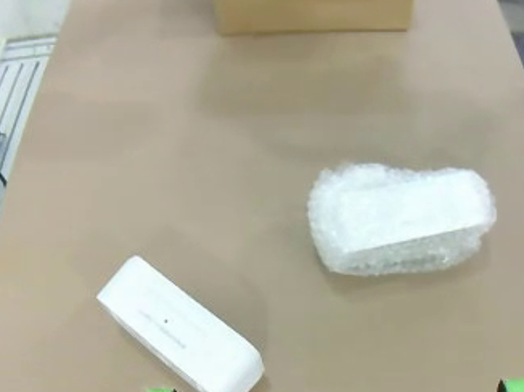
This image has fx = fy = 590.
The bare clock located at [180, 333] — how wide is it in reality?
A. 4.9 cm
B. 7.9 cm
A.

Let me know whether the wrapped clock located at [397, 220] exceeds 5 cm in width.
A. Yes
B. No
A.

What distance is the bare clock located at [180, 333] from the camera at?
A. 63.2 cm
B. 41.7 cm
C. 27.5 cm
B.

